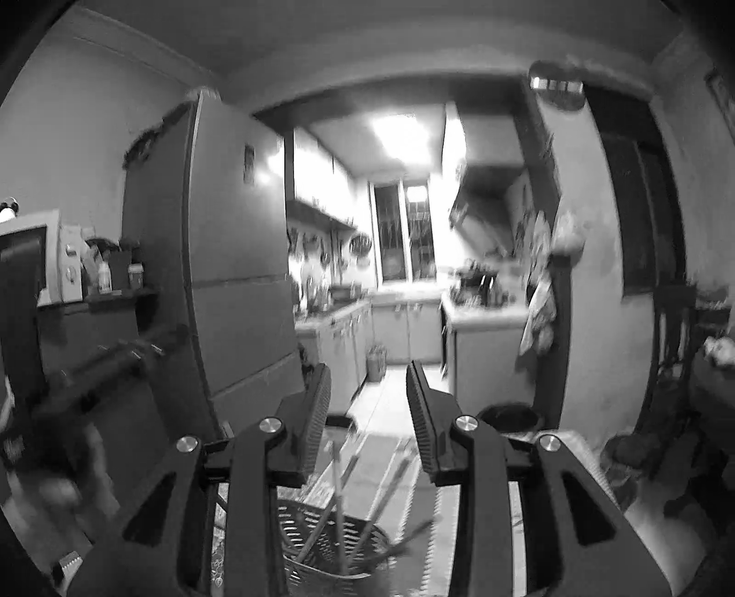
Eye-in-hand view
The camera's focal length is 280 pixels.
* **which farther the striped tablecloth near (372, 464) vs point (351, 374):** point (351, 374)
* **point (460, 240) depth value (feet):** 10.6
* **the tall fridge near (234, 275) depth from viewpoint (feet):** 3.0
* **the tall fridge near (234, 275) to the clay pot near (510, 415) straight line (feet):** 5.1
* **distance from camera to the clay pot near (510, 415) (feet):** 4.6
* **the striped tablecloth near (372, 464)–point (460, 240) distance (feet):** 10.3
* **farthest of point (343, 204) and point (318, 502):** point (343, 204)
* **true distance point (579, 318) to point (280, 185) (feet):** 5.1
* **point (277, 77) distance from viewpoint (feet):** 4.1
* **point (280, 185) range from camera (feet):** 3.9
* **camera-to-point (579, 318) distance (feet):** 3.5
